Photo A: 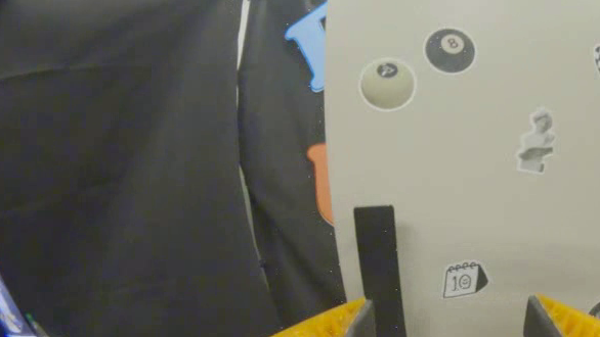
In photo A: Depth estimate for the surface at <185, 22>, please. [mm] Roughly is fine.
The distance between the lens and the surface at <185, 22> is 985 mm.
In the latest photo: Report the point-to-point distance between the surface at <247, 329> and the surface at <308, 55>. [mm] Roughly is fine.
A straight line from the surface at <247, 329> to the surface at <308, 55> would be 1064 mm long.
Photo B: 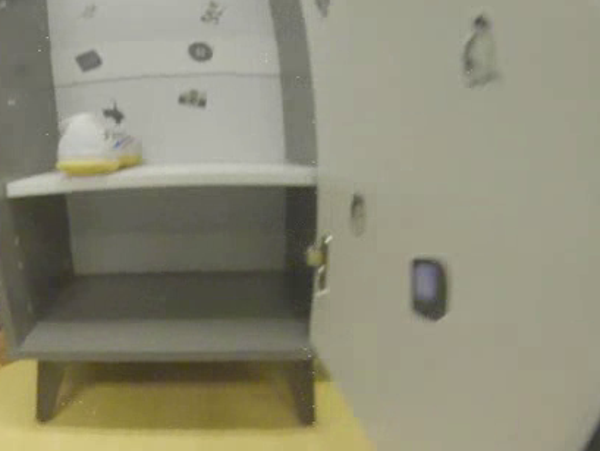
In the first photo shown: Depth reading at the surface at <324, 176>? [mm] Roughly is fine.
The camera sees the surface at <324, 176> at a depth of 1043 mm.
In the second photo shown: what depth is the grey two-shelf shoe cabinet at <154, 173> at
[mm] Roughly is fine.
The camera sees the grey two-shelf shoe cabinet at <154, 173> at a depth of 489 mm.
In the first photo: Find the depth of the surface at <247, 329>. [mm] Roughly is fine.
The depth of the surface at <247, 329> is 1059 mm.
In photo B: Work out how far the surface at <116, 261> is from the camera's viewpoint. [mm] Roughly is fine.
The distance from the camera to the surface at <116, 261> is 767 mm.
